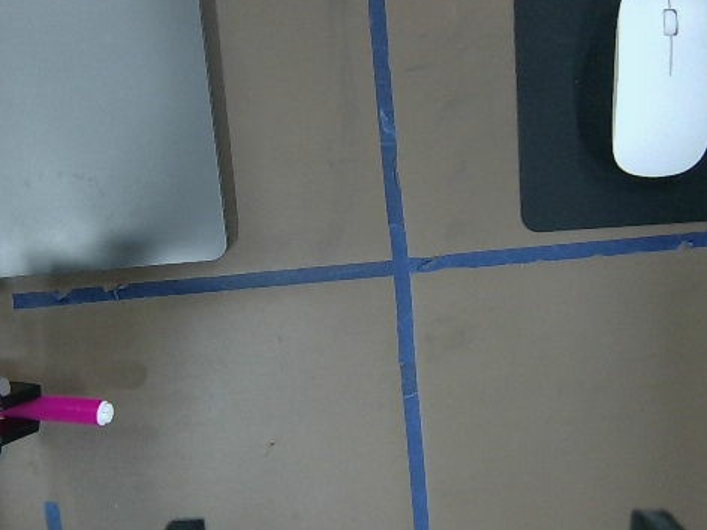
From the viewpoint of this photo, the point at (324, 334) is 45 cm away.
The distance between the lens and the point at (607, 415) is 45 cm.
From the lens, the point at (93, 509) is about 47 cm away.
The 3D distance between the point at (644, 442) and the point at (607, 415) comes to 3 cm.
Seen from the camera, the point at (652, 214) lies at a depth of 43 cm.
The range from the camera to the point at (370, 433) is 45 cm.
